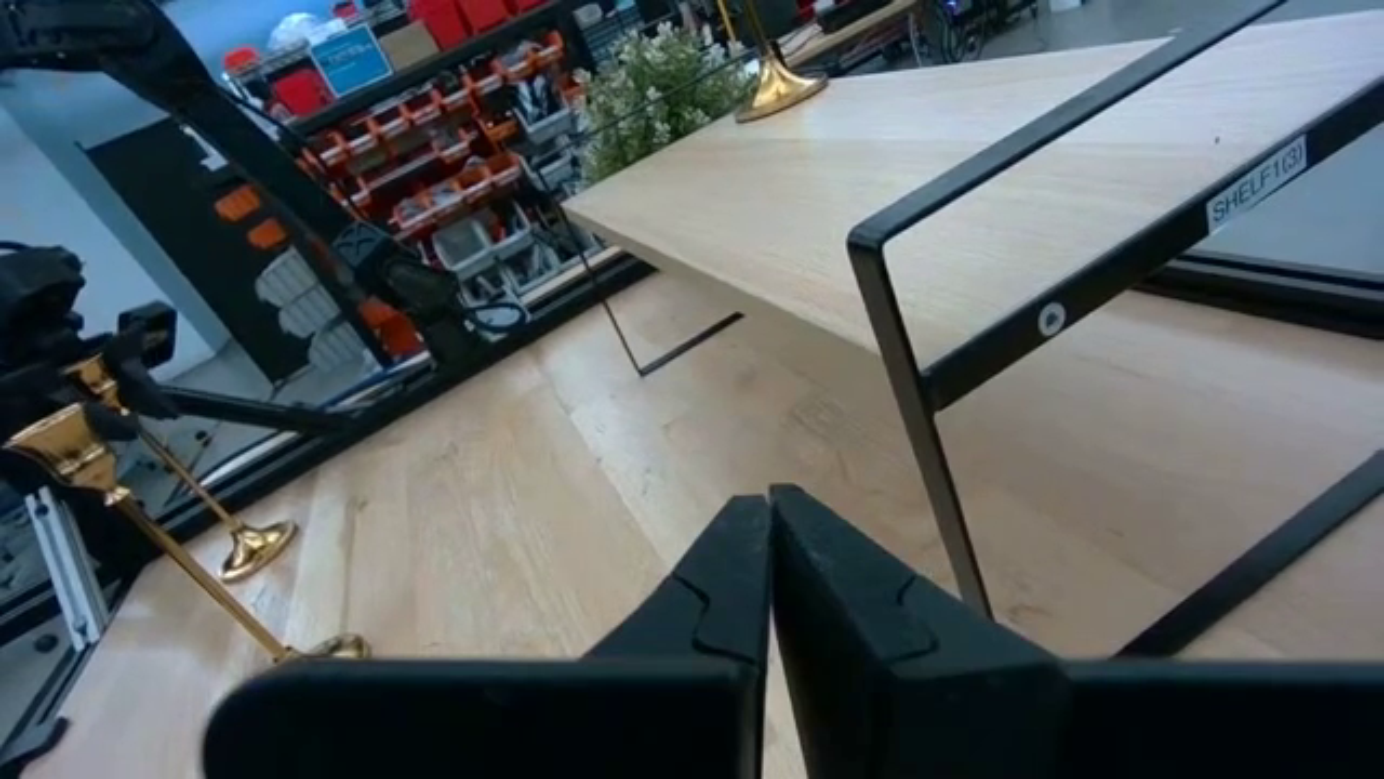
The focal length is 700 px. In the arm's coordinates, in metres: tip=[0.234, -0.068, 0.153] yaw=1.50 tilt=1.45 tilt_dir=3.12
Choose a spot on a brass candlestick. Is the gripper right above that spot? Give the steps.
Brass candlestick: at (59, 442)
Spot straight below the gripper: below the picture
Gap right in the picture ~ -0.300 m
Gap up in the picture ~ 0.168 m
Picture right, in the arm's axes = (cos(yaw), sin(yaw)) = (cos(1.50), sin(1.50)) = (0.071, 0.997)
Picture up, in the arm's axes = (-sin(yaw), cos(yaw)) = (-0.997, 0.071)
Move = gap right * picture right + gap up * picture up = -0.300 * (0.071, 0.997) + 0.168 * (-0.997, 0.071) = (-0.189, -0.287) m
Goal = tip + move = (0.234, -0.068) + (-0.189, -0.287) = (0.045, -0.355) m
Length of the move = sqrt((-0.189)**2 + (-0.287)**2) = 0.344 m
Lined up (within 0.02 m)? 0.344 >= 0.02, so no
